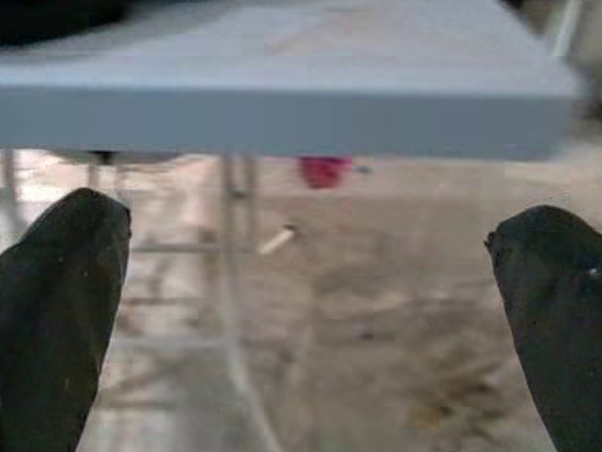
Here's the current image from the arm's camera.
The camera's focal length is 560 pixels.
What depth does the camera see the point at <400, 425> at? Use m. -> 0.973 m
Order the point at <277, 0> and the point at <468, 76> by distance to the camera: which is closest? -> The point at <468, 76>
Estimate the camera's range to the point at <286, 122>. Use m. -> 0.305 m
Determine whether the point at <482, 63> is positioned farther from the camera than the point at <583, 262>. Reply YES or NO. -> YES
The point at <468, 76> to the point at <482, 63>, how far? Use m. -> 0.023 m
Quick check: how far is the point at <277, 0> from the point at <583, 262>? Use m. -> 0.369 m
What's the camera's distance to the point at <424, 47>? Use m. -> 0.359 m
